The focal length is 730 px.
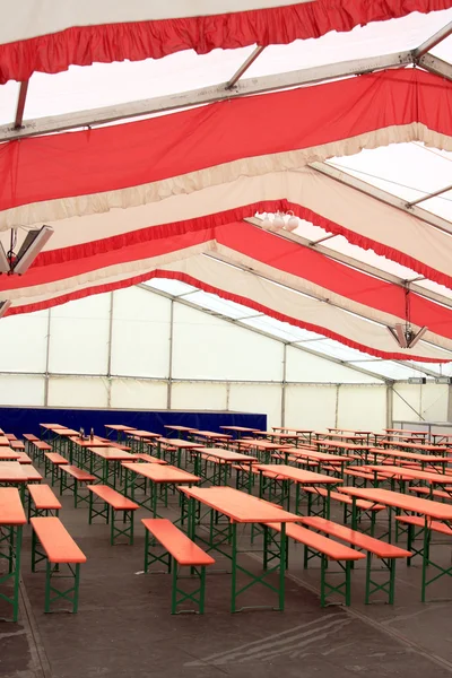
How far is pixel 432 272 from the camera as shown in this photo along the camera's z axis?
9.19m

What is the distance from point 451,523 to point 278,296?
6972 mm

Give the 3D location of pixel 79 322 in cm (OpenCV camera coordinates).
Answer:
(-414, -46, 2069)

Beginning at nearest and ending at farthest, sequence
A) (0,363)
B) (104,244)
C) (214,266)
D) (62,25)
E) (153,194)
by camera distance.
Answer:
(62,25), (153,194), (104,244), (214,266), (0,363)

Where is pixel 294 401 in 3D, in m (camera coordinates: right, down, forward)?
(2.11, 1.93, 22.50)

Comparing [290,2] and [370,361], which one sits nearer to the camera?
[290,2]

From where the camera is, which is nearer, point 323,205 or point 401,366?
point 323,205

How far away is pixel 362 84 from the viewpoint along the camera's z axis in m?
6.31

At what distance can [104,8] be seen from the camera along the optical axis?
9.98ft

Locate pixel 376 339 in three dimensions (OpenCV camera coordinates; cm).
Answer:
(299, 1, 1447)

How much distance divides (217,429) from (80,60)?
17.4 meters

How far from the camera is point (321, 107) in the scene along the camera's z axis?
20.6 feet

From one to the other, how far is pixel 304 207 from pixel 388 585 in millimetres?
4527

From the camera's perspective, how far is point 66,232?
8016mm

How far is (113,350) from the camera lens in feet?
68.8

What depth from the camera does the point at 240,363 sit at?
22.2 m

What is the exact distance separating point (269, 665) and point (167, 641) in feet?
2.35

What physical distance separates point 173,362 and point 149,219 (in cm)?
1364

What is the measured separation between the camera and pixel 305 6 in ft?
10.6

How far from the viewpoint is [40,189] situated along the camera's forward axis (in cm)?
566

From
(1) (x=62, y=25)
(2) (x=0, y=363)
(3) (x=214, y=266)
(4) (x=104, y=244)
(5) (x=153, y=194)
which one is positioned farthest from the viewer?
(2) (x=0, y=363)

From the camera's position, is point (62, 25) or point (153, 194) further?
point (153, 194)

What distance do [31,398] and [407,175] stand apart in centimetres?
1429
